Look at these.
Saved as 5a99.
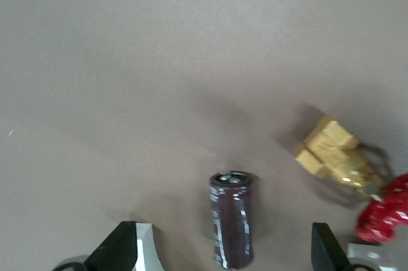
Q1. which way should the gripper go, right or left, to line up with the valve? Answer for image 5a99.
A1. Right

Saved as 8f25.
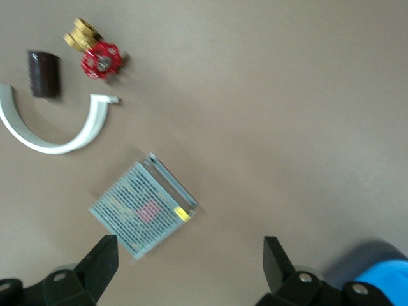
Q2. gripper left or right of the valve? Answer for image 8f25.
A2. Right

